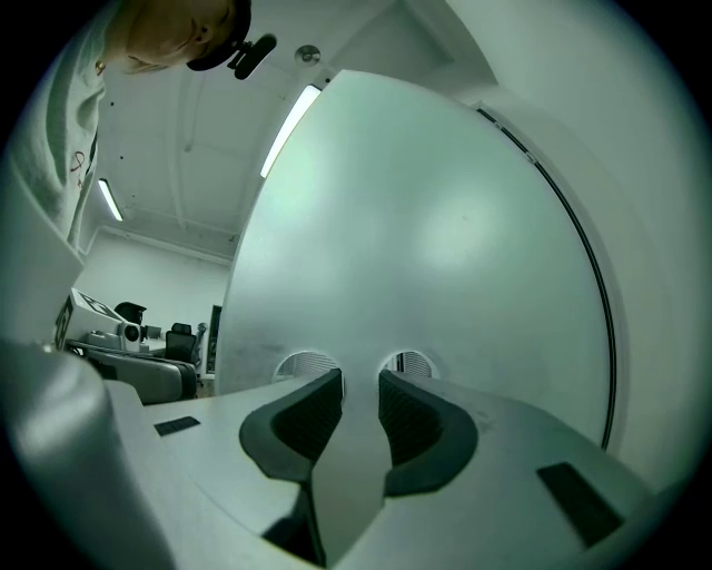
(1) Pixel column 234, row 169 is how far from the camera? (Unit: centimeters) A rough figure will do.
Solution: around 204 centimeters
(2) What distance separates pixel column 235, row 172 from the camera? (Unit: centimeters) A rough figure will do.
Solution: around 209 centimeters
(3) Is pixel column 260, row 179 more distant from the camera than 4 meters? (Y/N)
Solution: N
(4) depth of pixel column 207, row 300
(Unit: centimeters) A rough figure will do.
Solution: around 322 centimeters
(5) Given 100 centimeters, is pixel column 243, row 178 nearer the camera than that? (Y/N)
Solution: N
